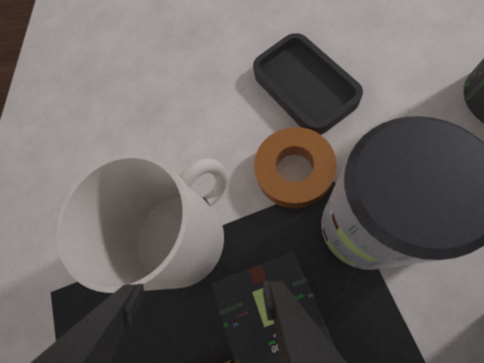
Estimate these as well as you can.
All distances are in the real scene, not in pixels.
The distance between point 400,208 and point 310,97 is 17.9 cm.
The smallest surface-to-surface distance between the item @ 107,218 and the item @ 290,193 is 2.6 cm.
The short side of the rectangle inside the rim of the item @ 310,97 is 5.0 cm.
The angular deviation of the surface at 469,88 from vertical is 0°.
